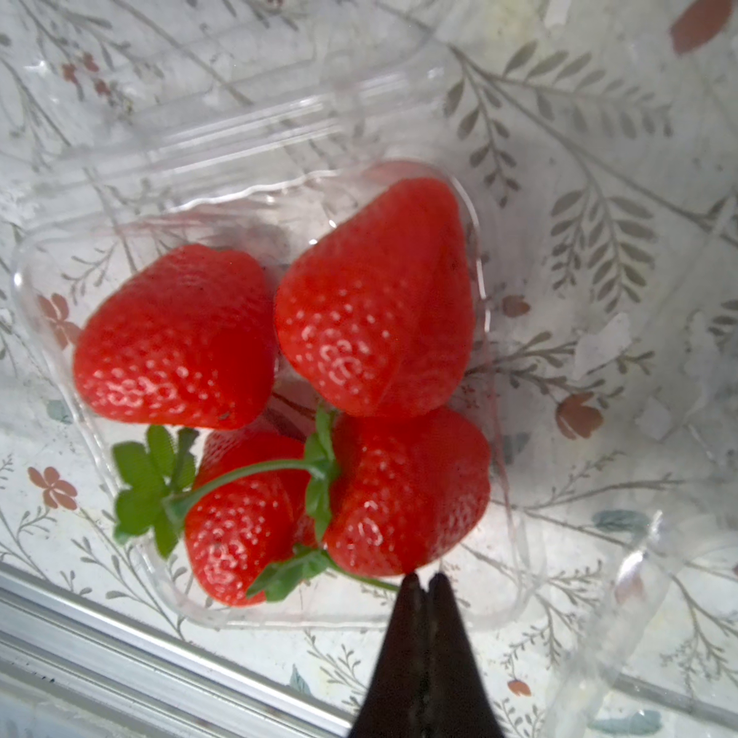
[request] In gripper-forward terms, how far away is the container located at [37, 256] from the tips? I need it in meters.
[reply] 0.054 m
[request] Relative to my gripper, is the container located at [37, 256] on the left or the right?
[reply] left
